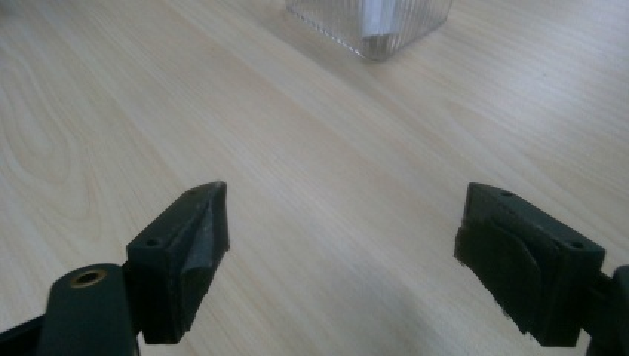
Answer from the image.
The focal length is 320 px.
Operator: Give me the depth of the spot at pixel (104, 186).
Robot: approx. 170 millimetres
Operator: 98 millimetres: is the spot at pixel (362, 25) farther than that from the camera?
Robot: yes
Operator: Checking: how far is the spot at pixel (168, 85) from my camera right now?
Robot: approx. 211 millimetres
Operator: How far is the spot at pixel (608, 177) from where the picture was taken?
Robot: approx. 161 millimetres
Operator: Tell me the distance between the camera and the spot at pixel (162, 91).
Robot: approx. 207 millimetres
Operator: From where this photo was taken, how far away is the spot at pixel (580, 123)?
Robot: approx. 180 millimetres
